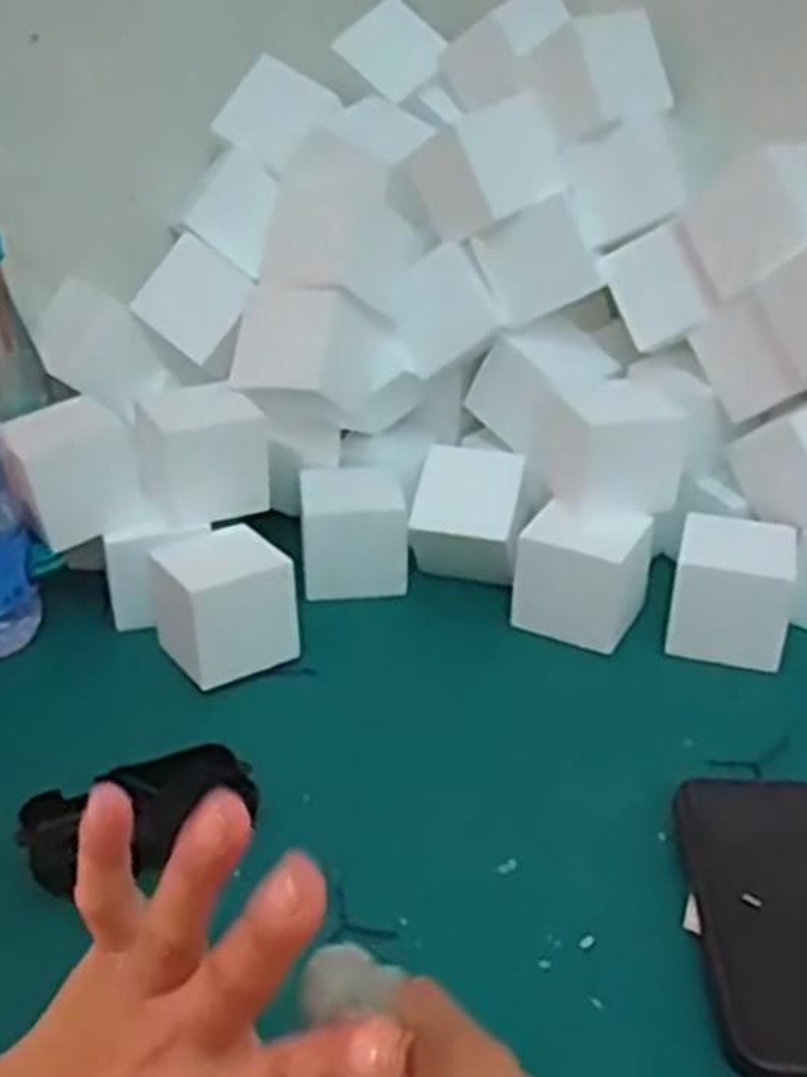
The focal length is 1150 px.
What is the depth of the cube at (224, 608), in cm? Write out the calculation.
Endpoints: (225, 527), (224, 685)
Real span: about 9.6 cm
Apparent span = sqrt((225 - 224)^2 + (685 - 527)^2) = 158 px
Depth = focal length * real span / apparent span = 1150 * 9.6 / 158 = 69.9 cm
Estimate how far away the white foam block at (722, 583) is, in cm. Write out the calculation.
Endpoints: (745, 519), (721, 664)
Real span: about 8.9 cm
Apparent span = sqrt((745 - 721)^2 + (664 - 519)^2) = 147 px
Depth = focal length * real span / apparent span = 1150 * 8.9 / 147 = 69.6 cm
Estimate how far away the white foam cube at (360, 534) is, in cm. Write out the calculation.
Endpoints: (353, 466), (353, 599)
Real span: about 8.8 cm
Apparent span = 599 - 466 = 133 px
Depth = focal length * real span / apparent span = 1150 * 8.8 / 133 = 76.1 cm
